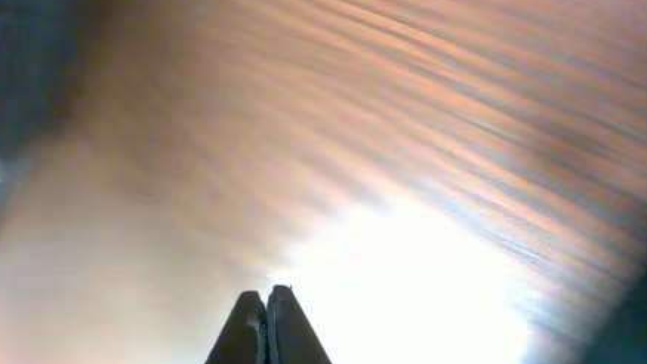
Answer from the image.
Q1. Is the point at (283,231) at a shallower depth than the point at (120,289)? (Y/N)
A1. Y

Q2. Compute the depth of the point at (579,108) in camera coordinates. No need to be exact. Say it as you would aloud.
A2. one hundred thirty-seven millimetres

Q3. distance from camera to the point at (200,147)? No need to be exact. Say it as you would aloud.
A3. two hundred seven millimetres

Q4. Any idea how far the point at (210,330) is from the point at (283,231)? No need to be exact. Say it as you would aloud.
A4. fifty-nine millimetres

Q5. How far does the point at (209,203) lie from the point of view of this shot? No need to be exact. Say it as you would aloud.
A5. two hundred five millimetres

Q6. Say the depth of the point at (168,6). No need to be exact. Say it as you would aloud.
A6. two hundred sixteen millimetres

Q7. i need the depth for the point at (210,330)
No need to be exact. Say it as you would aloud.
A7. two hundred six millimetres

